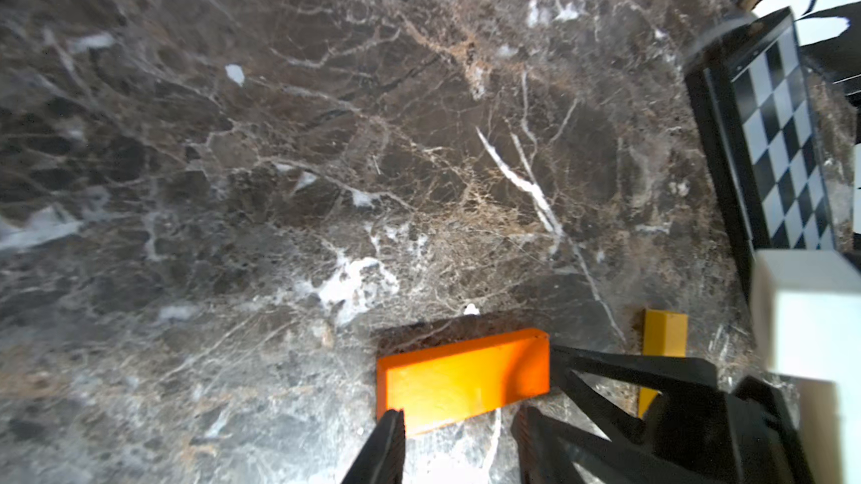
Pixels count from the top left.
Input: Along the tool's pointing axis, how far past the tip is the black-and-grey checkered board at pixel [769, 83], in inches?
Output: Approximately 9.2 in.
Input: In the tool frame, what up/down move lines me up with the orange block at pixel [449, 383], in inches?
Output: Down by 1.3 in.
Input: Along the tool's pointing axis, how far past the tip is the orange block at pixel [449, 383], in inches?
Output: Approximately 1.6 in.
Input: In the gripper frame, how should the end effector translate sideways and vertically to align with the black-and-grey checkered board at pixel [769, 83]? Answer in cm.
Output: Right by 25.8 cm; up by 6.5 cm.
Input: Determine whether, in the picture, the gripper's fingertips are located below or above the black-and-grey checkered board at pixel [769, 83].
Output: Below.
